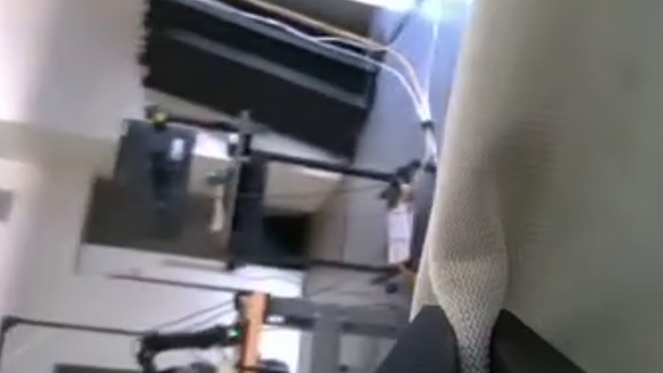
For this image, determine the depth of the spot at x=205, y=276. Report lengths in feet. Round it. Tell me briefly. I'd say 11 ft.
how far away is the spot at x=205, y=217 from the camera in this shot
Report lengths in feet. Round it. Tell me briefly. The spot at x=205, y=217 sits about 10 ft away.
What depth would a depth sensor at the camera report for the spot at x=100, y=322 in feet? Round it. Tell me briefly. Close to 11 ft.
From where the camera sits, does the spot at x=265, y=197 lie nearer than the spot at x=413, y=362? Yes or no? No
